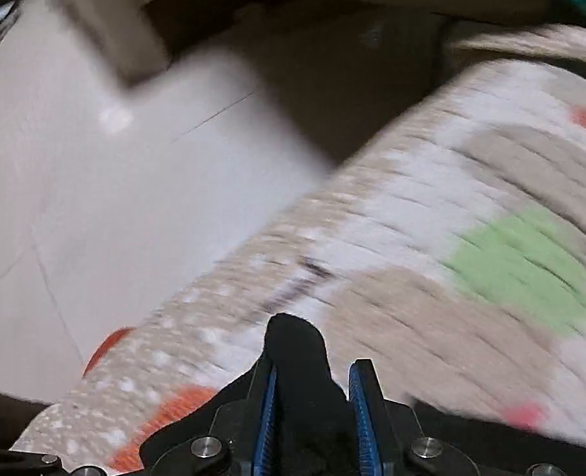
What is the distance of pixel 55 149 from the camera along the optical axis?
0.883 meters

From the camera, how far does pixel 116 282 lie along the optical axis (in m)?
0.660

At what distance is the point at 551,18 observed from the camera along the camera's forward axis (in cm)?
32.2

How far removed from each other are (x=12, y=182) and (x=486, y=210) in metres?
1.060

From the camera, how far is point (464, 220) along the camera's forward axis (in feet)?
0.780

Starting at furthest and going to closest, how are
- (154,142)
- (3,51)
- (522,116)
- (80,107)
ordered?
(3,51), (80,107), (154,142), (522,116)

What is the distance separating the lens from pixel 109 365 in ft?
0.867

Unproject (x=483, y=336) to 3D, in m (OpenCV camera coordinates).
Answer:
(0.104, 0.053, 0.196)

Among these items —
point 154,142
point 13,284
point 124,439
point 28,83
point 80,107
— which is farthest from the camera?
point 28,83

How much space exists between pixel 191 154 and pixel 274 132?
17.7 centimetres

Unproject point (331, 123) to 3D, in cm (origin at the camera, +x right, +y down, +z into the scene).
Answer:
(7.7, -23.8, 79.8)

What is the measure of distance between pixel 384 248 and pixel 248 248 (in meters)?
0.107

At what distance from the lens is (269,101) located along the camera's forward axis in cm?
85.4

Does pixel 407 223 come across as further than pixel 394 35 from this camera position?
No

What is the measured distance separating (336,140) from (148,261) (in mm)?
423

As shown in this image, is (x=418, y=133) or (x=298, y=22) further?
(x=298, y=22)

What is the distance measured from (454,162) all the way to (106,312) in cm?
59.9

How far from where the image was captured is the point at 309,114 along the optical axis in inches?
32.24

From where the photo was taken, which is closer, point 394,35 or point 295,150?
point 295,150

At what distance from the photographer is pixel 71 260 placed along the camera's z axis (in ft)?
2.286

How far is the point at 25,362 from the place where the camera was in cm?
59.1

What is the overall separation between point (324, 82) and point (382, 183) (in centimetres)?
68.0

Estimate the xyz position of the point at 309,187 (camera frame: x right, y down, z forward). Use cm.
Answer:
(3.0, -9.0, 71.7)
